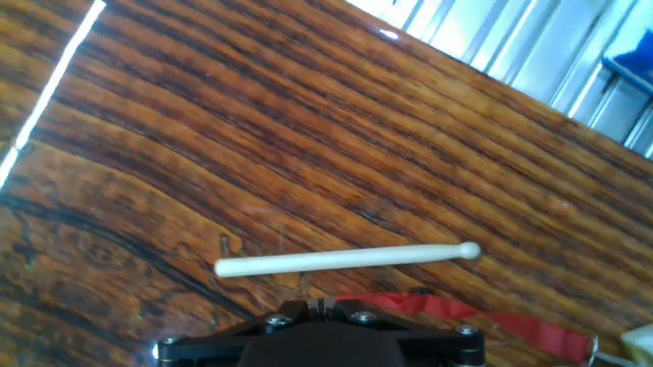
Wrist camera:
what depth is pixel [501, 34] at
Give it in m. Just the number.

0.394

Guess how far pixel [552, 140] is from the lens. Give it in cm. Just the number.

39.9

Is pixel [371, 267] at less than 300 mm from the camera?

No

